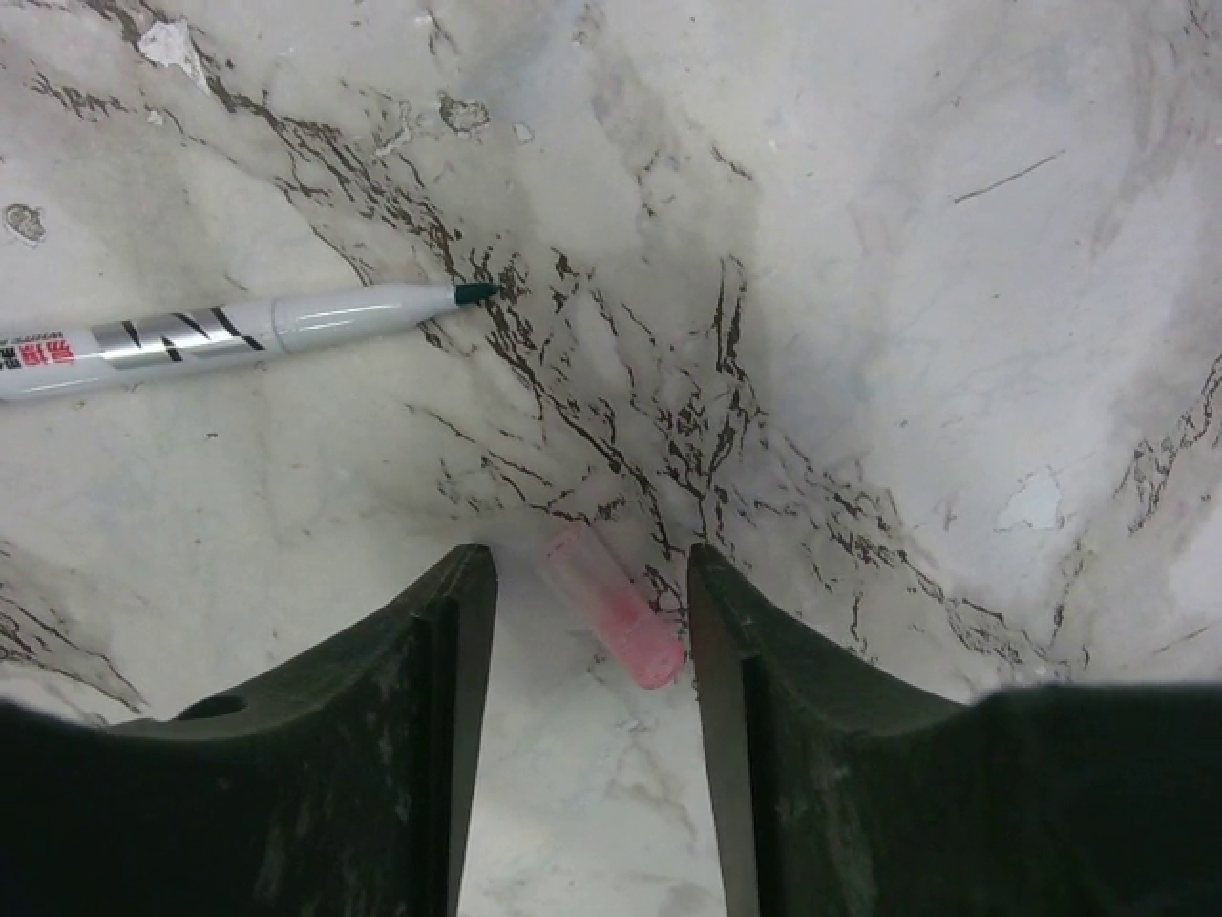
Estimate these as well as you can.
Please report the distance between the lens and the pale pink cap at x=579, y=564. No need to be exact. Roughly 6 inches from the viewpoint.
